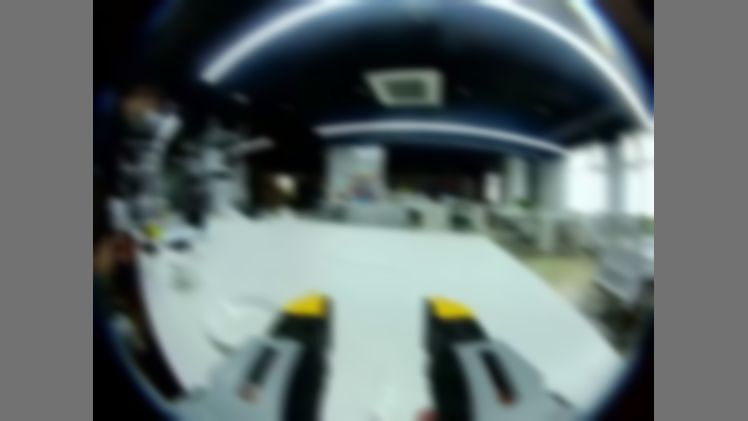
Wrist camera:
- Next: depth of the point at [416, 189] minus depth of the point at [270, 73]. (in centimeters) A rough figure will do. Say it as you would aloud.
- Three hundred sixty-four centimetres
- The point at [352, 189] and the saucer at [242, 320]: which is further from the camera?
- The point at [352, 189]
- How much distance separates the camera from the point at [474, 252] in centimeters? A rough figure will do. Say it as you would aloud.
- Seventy centimetres
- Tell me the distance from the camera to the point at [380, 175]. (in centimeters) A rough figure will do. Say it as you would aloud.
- Four hundred thirty-three centimetres
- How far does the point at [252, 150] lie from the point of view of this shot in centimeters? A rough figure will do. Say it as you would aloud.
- Four hundred seventy-two centimetres
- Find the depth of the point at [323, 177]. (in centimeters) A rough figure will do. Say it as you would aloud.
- Five hundred forty-four centimetres
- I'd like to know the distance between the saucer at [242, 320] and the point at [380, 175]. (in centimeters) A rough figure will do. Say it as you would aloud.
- Four hundred twenty-five centimetres
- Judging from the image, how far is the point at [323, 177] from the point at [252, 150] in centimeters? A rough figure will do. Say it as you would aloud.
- Two hundred sixty centimetres
